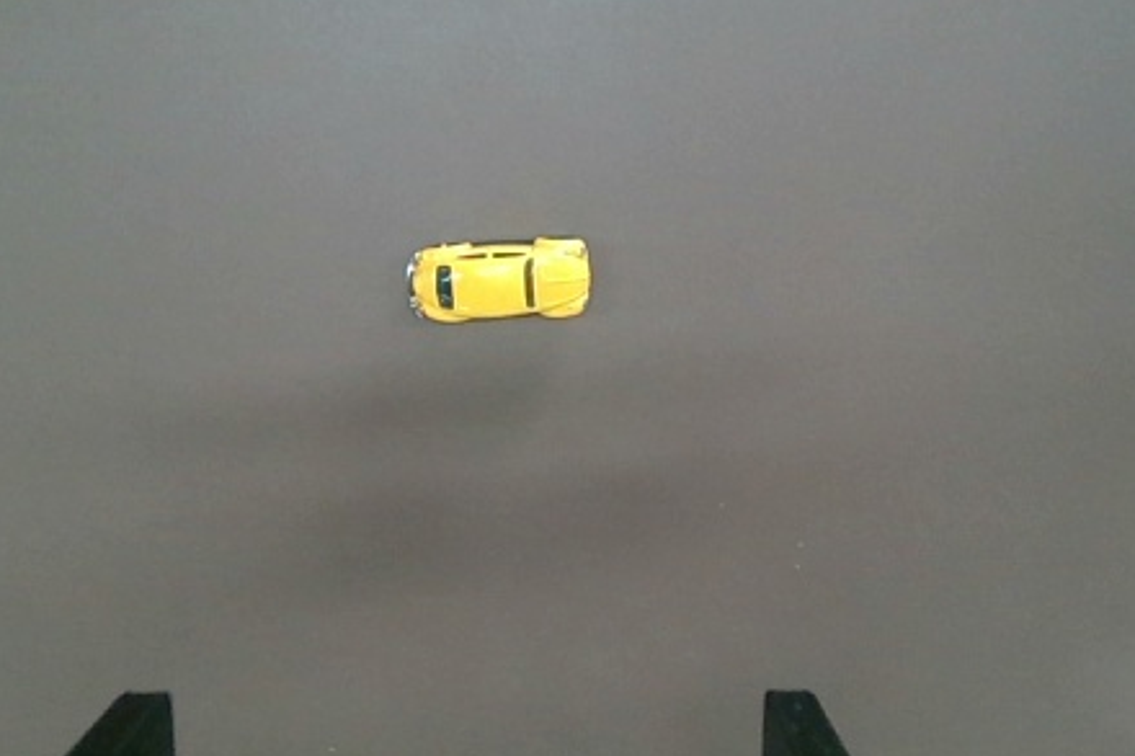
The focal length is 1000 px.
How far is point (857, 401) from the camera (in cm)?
64.5
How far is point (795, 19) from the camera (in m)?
0.598
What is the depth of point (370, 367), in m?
0.626
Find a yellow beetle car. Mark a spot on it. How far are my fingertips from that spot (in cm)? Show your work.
Where the fingertips would meet: at (471, 706), depth ≈ 16.4 cm
Yellow beetle car: at (465, 279), depth ≈ 58.6 cm
Ahead = object depth - fingertip depth = 58.6 - 16.4 = 42.2 cm
Right of the fingertips ≈ -3.0 cm
Down from the fingertips ≈ -9.1 cm
Distance = √(ahead² + right² + down²) = √(42.2² + (-3.0)² + (-9.1)²) = 43.3 cm
